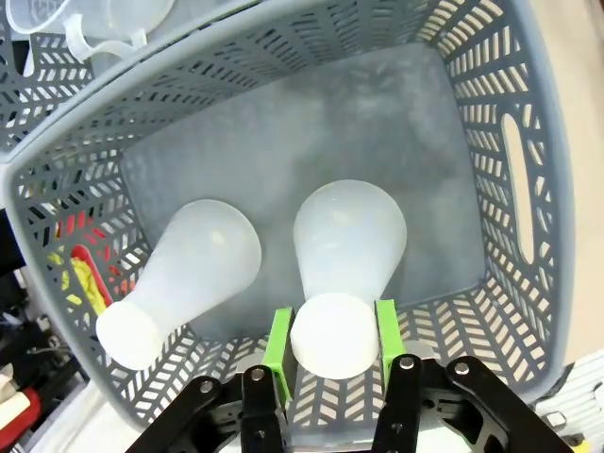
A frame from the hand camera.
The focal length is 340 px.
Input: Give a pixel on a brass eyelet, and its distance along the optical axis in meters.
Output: I can't tell, because I don't see any brass eyelet.
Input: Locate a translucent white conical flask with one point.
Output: 349,237
